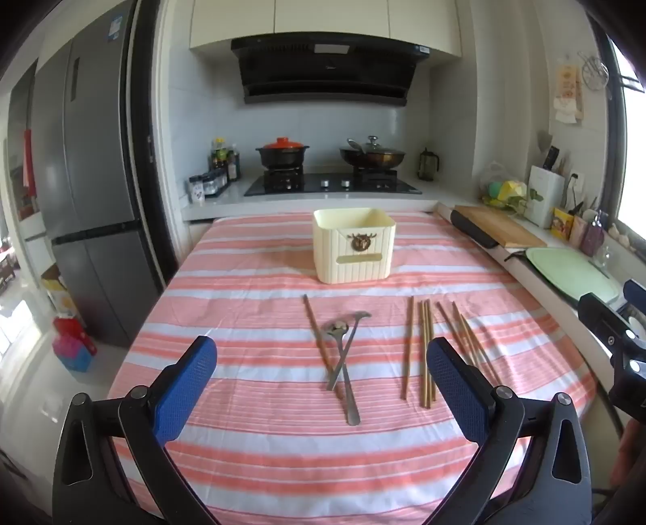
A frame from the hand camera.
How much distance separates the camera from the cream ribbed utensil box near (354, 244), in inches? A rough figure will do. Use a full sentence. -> Along the camera's viewing axis, the cream ribbed utensil box near (354, 244) is 19 inches out.
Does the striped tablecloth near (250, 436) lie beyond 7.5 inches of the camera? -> yes
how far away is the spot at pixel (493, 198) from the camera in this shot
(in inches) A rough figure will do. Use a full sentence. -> Seen from the camera, the spot at pixel (493, 198) lies at a depth of 34 inches.
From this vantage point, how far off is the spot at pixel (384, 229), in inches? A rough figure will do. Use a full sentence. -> The distance from the camera to the spot at pixel (384, 229) is 19 inches.
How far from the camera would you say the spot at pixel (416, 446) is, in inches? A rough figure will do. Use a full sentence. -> The spot at pixel (416, 446) lies at roughly 9 inches from the camera.
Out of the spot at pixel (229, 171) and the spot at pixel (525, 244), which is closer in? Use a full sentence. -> Of the spot at pixel (229, 171) and the spot at pixel (525, 244), the lower depth value goes to the spot at pixel (525, 244).
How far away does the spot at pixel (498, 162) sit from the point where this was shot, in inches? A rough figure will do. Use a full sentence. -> The range from the camera to the spot at pixel (498, 162) is 36 inches.
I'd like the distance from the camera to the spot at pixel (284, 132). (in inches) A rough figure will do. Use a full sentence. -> Relative to the camera, the spot at pixel (284, 132) sits at a depth of 49 inches.
